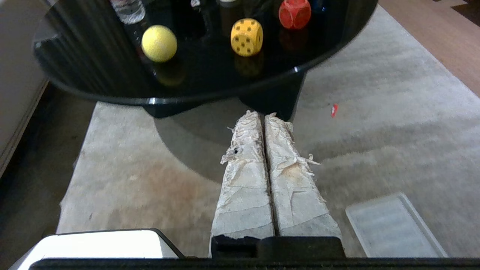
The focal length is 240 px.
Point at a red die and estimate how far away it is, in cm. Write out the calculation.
Position in the image: (294, 21)
Opposite edges: (278, 14), (311, 14)
Span in pixels = 311 - 278 = 33 px
Actual span ≈ 6.5 cm
Depth = focal length × actual span / span in pixels = 240 × 6.5 / 33 = 47.3 cm
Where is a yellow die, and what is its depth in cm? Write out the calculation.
Position in the image: (247, 31)
Opposite edges: (246, 18), (246, 56)
Span in pixels = 56 - 18 = 38 px
Actual span ≈ 6.7 cm
Depth = focal length × actual span / span in pixels = 240 × 6.7 / 38 = 42.3 cm
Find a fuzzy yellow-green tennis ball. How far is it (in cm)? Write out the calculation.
Position in the image: (159, 39)
Opposite edges: (159, 25), (159, 62)
Span in pixels = 62 - 25 = 37 px
Actual span ≈ 6.6 cm
Depth = focal length × actual span / span in pixels = 240 × 6.6 / 37 = 42.8 cm
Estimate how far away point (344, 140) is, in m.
0.814
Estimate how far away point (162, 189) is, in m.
0.813
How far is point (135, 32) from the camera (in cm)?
57.4
